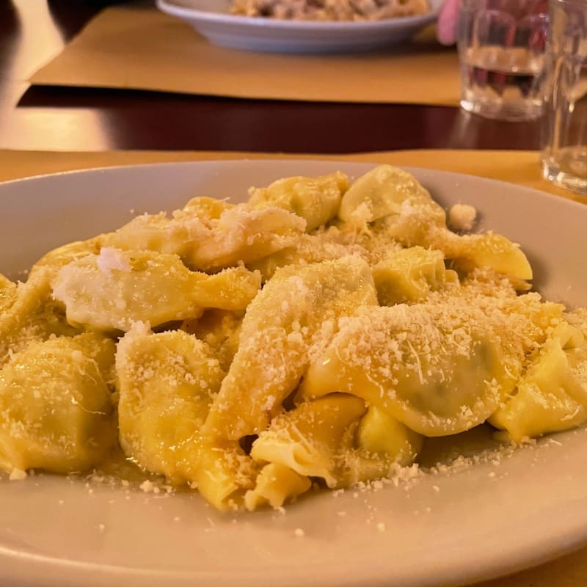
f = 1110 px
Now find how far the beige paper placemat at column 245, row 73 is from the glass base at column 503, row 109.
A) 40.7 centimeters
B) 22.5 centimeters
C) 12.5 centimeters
B
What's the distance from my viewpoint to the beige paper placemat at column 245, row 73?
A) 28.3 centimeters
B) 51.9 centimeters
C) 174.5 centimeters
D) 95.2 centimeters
D
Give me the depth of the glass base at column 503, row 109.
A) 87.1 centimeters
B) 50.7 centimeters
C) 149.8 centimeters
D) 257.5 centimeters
A
